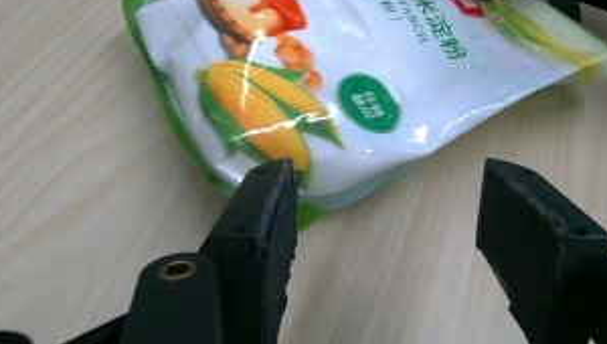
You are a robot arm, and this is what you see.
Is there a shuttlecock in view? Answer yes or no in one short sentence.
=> No, there is no shuttlecock in view.
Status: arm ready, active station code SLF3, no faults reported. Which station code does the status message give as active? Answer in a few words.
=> Station code SLF3
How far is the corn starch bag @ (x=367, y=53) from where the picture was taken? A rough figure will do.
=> Somewhere near 164mm.
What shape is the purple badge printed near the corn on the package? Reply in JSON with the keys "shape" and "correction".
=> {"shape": "round", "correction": "The badge is green, not purple."}
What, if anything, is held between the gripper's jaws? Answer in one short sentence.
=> The gripper's jaws are open and holding nothing.
